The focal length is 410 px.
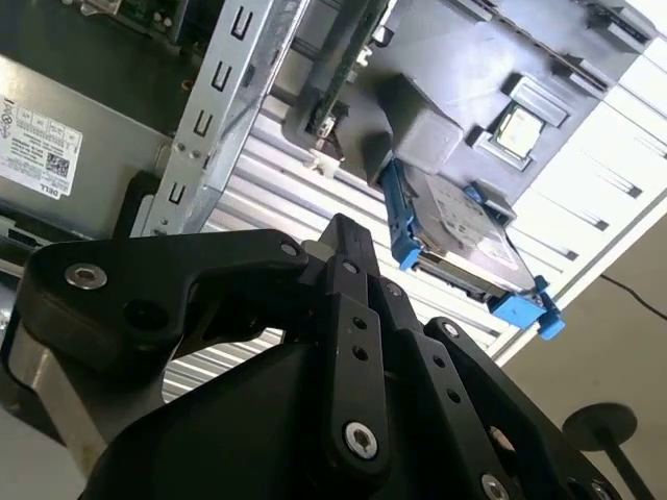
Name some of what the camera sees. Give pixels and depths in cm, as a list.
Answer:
- ram (348,64): 25.2 cm

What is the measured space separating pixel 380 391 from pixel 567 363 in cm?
190.1

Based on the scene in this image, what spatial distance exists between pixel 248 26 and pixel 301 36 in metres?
0.171

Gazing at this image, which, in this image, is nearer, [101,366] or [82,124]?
[101,366]

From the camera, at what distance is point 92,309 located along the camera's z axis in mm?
66

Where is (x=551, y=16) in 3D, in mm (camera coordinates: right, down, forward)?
(159, -170, 297)

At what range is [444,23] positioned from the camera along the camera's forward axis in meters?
0.300

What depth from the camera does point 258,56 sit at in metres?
0.189

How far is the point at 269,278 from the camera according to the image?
3.97 inches

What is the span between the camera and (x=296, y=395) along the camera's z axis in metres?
0.074

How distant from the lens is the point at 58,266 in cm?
7.0

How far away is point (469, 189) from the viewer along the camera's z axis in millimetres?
363

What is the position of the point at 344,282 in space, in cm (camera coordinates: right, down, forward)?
(0.3, 0.8, 10.5)

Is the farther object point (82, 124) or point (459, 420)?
point (82, 124)

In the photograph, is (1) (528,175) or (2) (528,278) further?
(1) (528,175)

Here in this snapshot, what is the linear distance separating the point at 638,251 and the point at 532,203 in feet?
4.057

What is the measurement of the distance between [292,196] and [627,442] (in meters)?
2.323

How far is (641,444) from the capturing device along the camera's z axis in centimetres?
194.1
